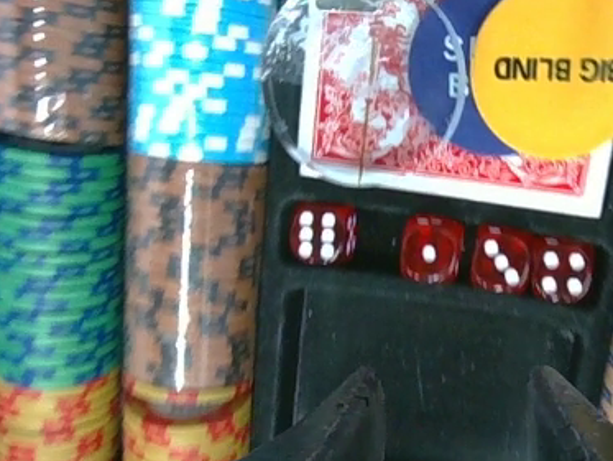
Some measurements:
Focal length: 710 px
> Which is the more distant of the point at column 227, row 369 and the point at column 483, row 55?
The point at column 227, row 369
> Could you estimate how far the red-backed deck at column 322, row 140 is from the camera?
213 mm
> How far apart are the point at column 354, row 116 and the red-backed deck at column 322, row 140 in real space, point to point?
12 mm
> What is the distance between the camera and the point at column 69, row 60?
218 mm
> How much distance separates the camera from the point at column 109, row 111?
228 mm
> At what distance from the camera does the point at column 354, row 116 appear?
209 mm
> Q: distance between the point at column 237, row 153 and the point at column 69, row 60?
52 mm
